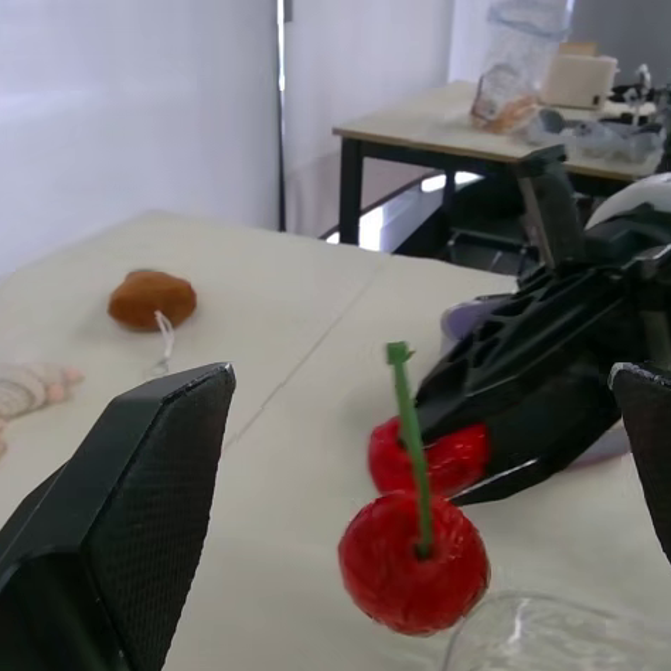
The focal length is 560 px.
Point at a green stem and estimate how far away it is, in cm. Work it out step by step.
Location: (408, 426)
Endpoints: (398, 341), (424, 556)
Span in pixels = √((424 − 398)² + (556 − 341)²) = 217 px
True span ≈ 4.0 cm
Distance = focal length × true span ÷ span in pixels = 560 × 4.0 ÷ 217 = 10.3 cm
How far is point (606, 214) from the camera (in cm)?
16.9
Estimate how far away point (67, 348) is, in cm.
50.7
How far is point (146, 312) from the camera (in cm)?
52.0
